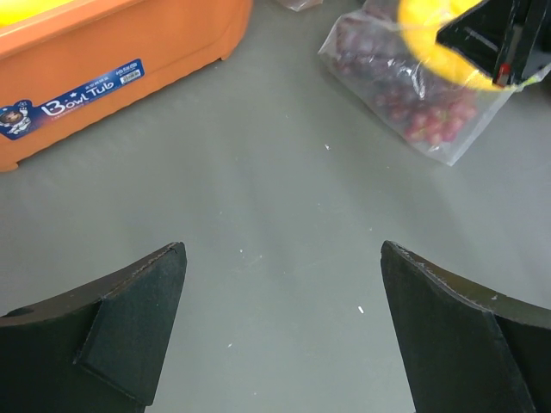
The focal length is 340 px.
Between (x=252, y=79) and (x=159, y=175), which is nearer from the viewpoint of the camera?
(x=159, y=175)

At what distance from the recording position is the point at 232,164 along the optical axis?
367mm

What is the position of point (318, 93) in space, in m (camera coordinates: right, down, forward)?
(0.046, -0.137, 0.406)

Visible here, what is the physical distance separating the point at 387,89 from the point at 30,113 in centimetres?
36.1

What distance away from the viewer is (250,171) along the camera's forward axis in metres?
0.37

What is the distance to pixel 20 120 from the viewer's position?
254mm

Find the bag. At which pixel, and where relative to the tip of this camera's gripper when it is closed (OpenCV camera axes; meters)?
(413,95), offset (0.159, -0.153, 0.251)

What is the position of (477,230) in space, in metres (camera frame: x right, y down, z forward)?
(0.242, 0.028, 0.409)

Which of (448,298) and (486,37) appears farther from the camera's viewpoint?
(486,37)

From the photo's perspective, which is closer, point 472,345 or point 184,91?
point 472,345

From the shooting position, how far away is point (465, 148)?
1.412 feet

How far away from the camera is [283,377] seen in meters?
0.33

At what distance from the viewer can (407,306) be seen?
117mm

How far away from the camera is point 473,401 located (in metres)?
0.08

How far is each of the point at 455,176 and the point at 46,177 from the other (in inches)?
18.09

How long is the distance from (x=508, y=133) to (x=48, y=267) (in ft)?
1.85

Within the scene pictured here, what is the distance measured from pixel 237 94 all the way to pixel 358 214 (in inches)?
7.71

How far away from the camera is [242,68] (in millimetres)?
393
